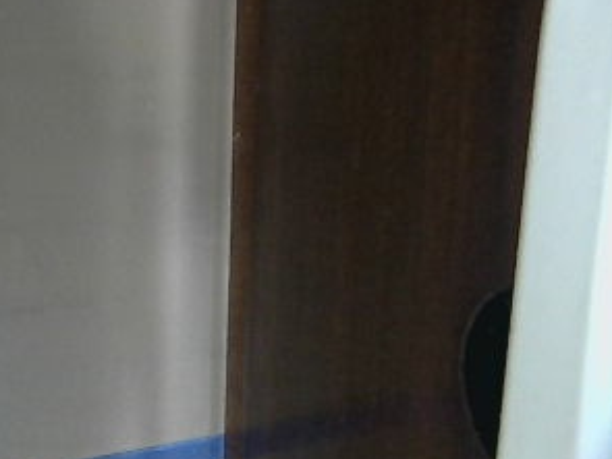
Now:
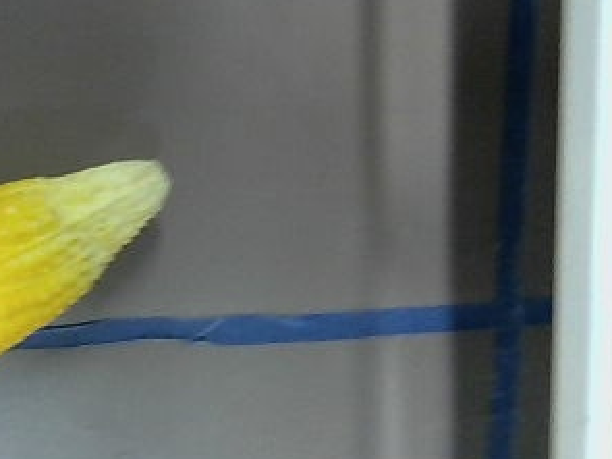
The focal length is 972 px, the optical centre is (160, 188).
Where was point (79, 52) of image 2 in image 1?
out of view
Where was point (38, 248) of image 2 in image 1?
out of view
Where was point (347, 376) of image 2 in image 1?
out of view
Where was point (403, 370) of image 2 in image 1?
out of view
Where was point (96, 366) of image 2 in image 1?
out of view
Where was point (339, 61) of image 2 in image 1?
out of view
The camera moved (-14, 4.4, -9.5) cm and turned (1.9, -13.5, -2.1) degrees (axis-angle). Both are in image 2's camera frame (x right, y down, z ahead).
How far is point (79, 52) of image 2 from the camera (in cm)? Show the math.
In image 1: out of view, so can't triangulate
Depth: about 30.7 cm
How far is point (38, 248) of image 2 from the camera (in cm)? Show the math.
In image 1: out of view, so can't triangulate
Depth: about 26.7 cm
